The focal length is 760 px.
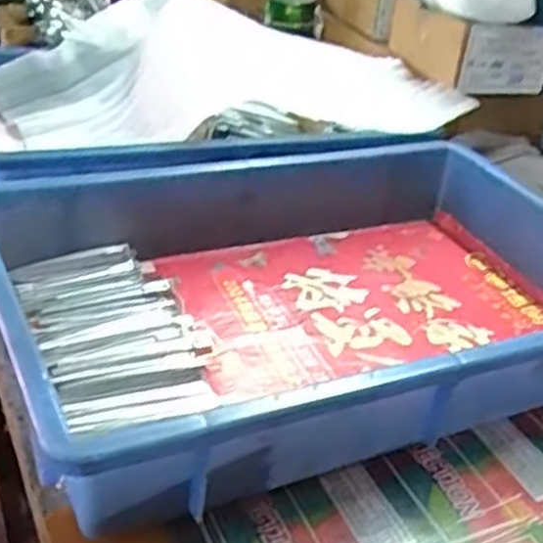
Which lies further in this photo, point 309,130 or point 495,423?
point 309,130

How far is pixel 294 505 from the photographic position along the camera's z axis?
41.0cm

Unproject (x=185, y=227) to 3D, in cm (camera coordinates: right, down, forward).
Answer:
(-6.8, -3.5, 60.6)

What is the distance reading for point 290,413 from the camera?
36.6 centimetres

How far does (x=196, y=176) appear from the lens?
1.949 feet

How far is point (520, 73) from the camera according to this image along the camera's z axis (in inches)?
30.72

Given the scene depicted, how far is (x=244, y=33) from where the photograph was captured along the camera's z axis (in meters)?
0.86

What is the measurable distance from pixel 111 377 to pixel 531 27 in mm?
539

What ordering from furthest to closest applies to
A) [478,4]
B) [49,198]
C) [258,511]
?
[478,4] > [49,198] > [258,511]

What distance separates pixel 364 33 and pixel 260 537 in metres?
0.70

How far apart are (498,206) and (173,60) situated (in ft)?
1.29

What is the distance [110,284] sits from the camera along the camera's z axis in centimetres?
55.6

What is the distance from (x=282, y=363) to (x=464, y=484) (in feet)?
0.48

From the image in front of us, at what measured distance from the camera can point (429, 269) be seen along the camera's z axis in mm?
642

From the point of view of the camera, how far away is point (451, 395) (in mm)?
425

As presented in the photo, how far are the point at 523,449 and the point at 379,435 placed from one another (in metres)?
0.11

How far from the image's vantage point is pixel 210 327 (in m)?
0.53

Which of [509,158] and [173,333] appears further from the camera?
[509,158]

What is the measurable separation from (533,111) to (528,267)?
25.8 cm

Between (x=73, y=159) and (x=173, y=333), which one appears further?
(x=73, y=159)

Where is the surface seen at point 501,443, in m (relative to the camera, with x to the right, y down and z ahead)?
(0.145, 0.109, 0.466)

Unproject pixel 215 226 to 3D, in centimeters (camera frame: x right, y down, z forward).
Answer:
(-4.5, -3.6, 62.3)

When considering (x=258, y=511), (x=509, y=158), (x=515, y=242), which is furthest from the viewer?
(x=509, y=158)
